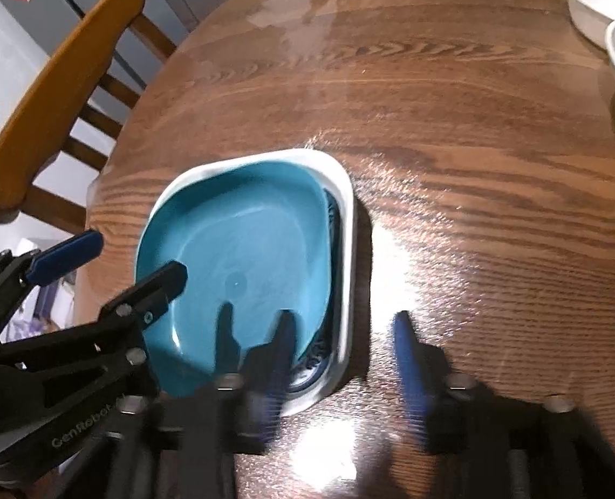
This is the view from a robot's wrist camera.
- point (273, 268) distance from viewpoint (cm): 18.3
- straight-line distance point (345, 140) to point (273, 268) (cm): 9.7
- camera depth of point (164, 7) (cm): 79.8
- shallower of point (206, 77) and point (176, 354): point (176, 354)
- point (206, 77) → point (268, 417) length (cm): 34.3
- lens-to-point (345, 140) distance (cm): 21.1
